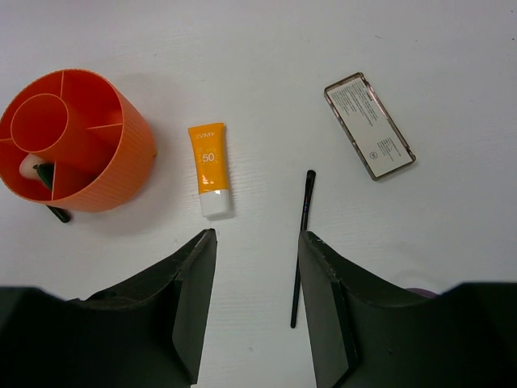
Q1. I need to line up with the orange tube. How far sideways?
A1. left: 2.2 inches

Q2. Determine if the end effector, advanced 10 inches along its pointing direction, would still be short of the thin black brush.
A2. no

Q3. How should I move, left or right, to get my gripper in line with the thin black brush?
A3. right

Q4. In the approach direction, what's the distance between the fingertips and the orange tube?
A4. 7.3 inches

